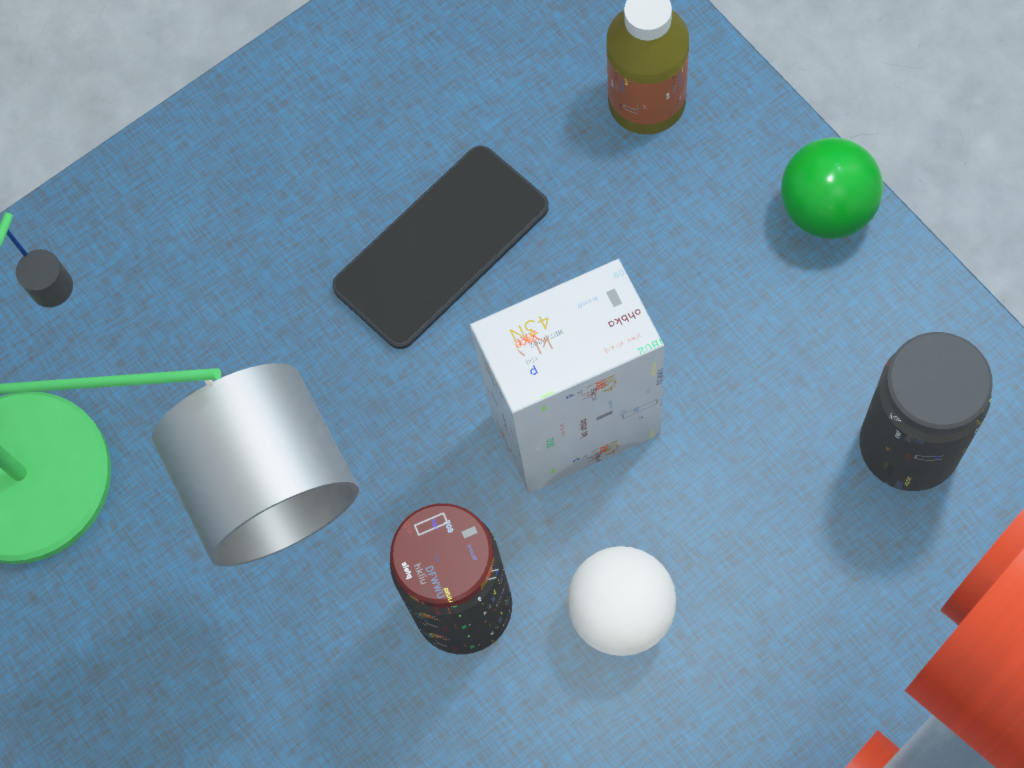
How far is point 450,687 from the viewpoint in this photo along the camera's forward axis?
3.635ft

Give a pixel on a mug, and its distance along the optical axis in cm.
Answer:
[254, 464], 91.9 cm

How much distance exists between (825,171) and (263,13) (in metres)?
1.165

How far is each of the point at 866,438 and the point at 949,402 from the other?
9.7cm

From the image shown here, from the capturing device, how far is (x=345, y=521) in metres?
1.150

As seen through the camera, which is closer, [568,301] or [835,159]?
[568,301]

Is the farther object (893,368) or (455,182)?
(455,182)

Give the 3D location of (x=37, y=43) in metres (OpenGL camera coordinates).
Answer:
(-0.577, 0.414, -2.150)

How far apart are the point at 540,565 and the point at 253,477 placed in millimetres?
271

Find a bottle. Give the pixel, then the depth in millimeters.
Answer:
[647, 66], 1150 millimeters

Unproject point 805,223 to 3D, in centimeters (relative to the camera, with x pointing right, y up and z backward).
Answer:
(19.2, 10.5, -115.9)

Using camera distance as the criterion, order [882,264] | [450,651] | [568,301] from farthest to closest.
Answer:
[882,264] → [450,651] → [568,301]

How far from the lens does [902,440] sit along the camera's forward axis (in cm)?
104.8

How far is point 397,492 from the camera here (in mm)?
1154

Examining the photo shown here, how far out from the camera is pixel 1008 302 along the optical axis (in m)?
1.953

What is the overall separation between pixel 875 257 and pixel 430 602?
0.409 metres

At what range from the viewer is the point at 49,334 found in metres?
1.209

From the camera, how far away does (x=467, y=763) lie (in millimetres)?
1091

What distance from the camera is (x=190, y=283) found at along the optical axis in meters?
1.215
